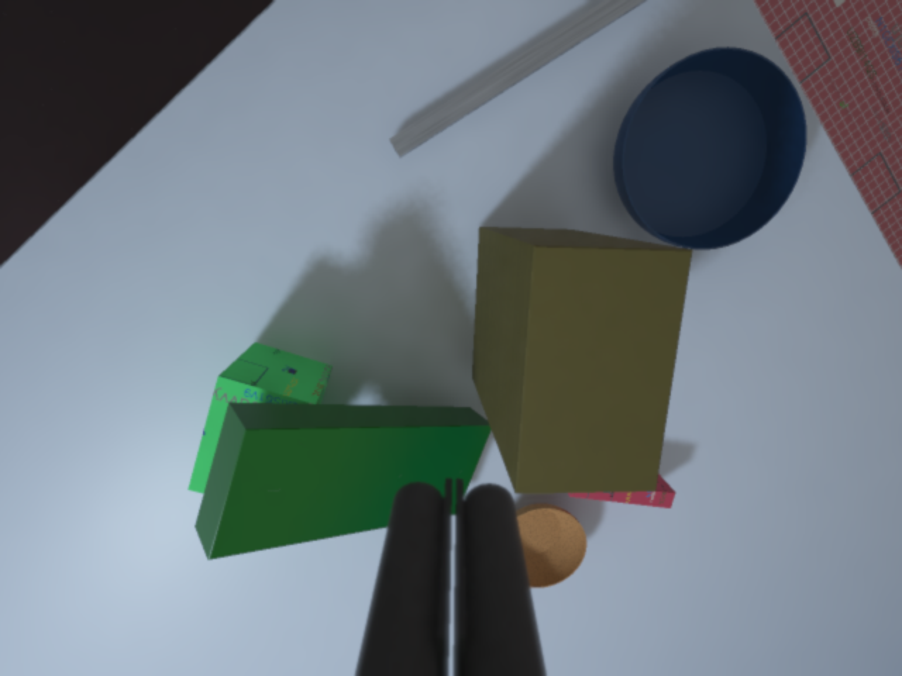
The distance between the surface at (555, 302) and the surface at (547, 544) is 13.1 in.
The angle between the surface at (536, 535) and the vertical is 90°.
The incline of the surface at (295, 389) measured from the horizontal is 90°.
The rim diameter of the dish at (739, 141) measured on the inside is 5.4 in.
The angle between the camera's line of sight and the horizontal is 74°.
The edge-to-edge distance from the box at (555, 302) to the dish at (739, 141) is 1.5 in.
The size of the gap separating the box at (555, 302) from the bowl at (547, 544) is 4.4 in.
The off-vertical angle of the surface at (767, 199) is 11°.
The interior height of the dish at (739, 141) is 1.3 in.
